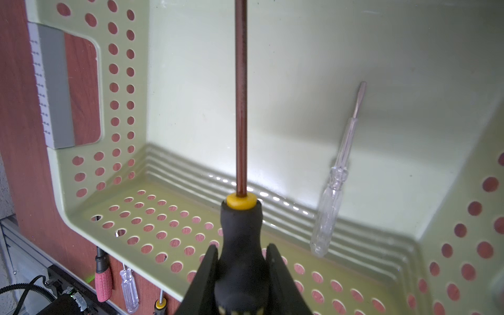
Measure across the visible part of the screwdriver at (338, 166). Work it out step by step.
Real size ≈ 13.5 cm
Opposite edges: (317, 256), (358, 89)
Size in the image = √((358 - 317)² + (256 - 89)²) = 172 px
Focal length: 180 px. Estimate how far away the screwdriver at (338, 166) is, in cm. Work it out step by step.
Depth = focal length · real size / size in the image = 180 · 13.5 / 172 = 14.1 cm
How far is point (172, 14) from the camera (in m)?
0.159
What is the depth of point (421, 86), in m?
0.112
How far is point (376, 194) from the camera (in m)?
0.136
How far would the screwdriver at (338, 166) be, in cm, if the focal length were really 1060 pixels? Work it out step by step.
Depth = focal length · real size / size in the image = 1060 · 13.5 / 172 = 83.2 cm
